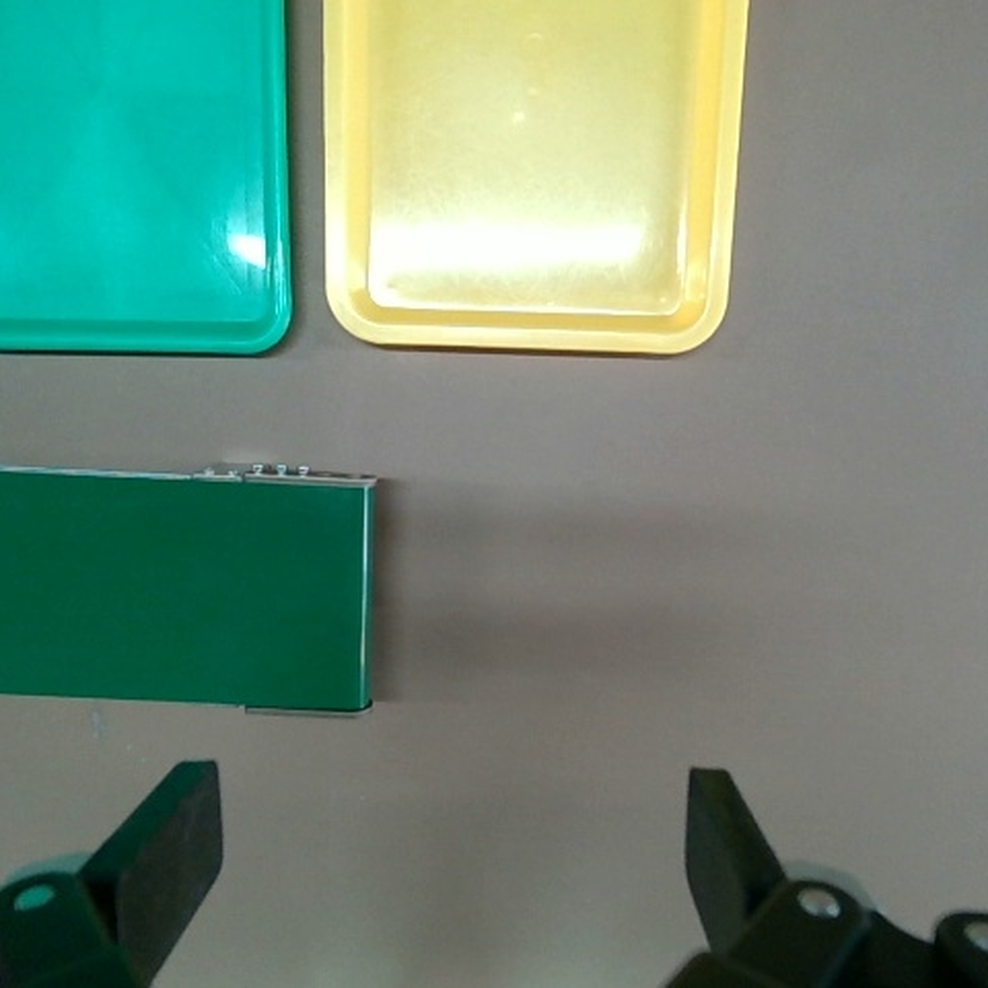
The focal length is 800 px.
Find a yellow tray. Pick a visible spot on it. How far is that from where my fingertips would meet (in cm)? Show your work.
Where the fingertips would meet: at (461, 787), depth ≈ 16.4 cm
Yellow tray: at (534, 153), depth ≈ 53.2 cm
Ahead = object depth − fingertip depth = 53.2 − 16.4 = 36.8 cm
Right of the fingertips ≈ 2.4 cm
Down from the fingertips ≈ -29.0 cm
Distance = √(ahead² + right² + down²) = √(36.8² + 2.4² + (-29.0)²) = 46.9 cm
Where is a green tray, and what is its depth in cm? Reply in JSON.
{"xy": [89, 149], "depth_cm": 52.8}
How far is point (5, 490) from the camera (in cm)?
49.8
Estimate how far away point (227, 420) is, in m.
0.559
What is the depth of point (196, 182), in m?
0.532
